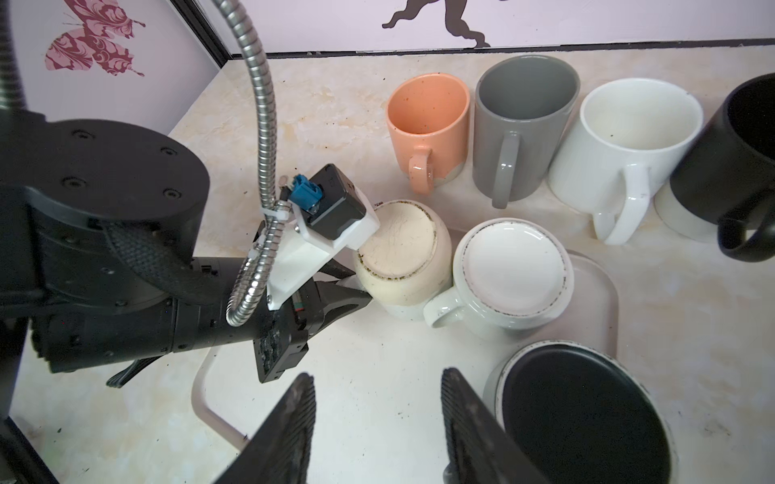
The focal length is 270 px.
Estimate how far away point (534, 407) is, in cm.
15.0
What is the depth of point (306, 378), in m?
0.09
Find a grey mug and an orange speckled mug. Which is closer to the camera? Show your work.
Grey mug: at (528, 88), depth ≈ 26.2 cm
Orange speckled mug: at (429, 105), depth ≈ 33.0 cm
Depths: 26.2 < 33.0
Closer to the camera: grey mug
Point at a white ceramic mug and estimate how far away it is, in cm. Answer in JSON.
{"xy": [633, 132], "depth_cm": 25.7}
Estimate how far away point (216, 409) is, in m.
0.29
